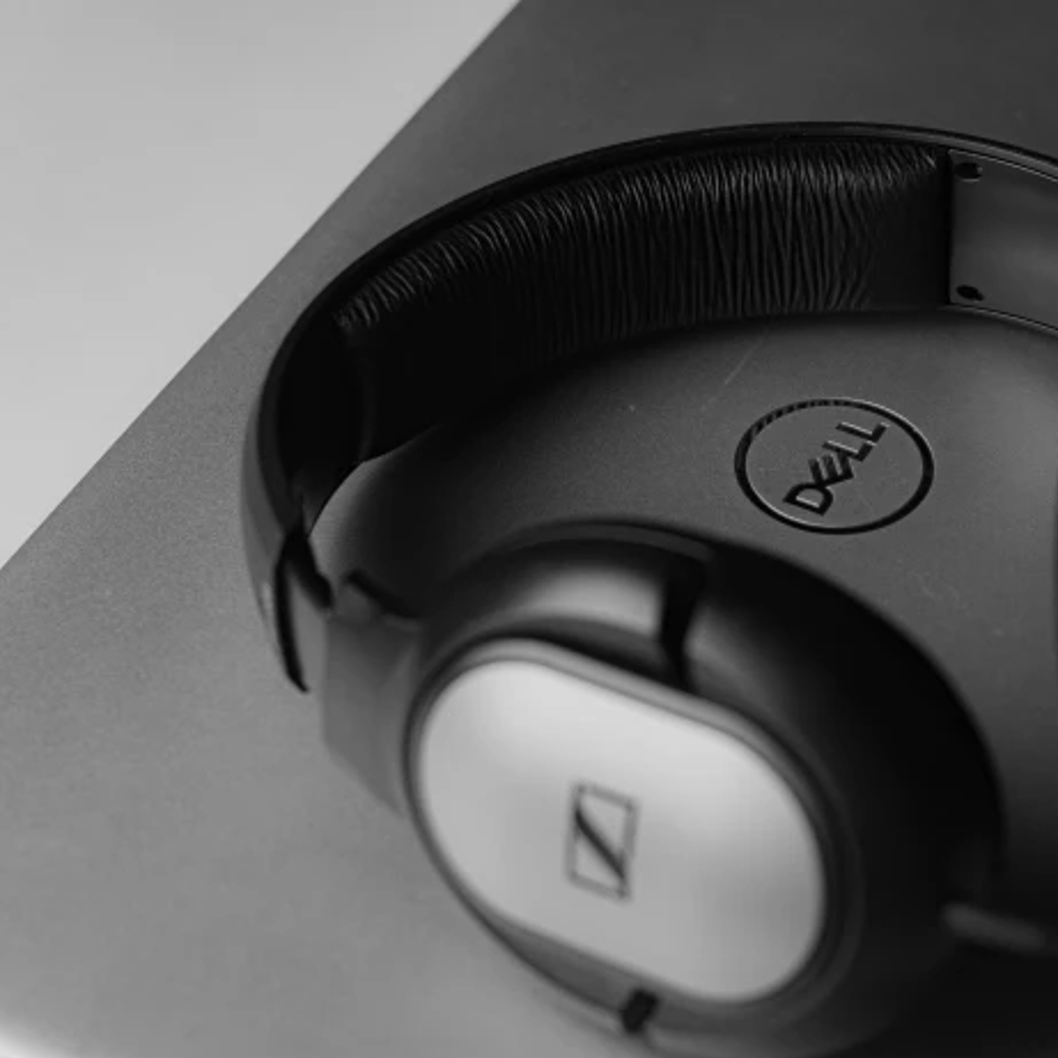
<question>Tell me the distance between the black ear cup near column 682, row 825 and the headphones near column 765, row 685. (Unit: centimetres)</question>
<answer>2.5 cm</answer>
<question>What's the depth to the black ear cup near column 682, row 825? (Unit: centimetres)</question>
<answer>55.3 cm</answer>
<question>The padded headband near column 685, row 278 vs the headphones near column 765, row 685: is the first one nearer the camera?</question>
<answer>no</answer>
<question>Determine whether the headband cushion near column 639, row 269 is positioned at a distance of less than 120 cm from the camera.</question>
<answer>yes</answer>
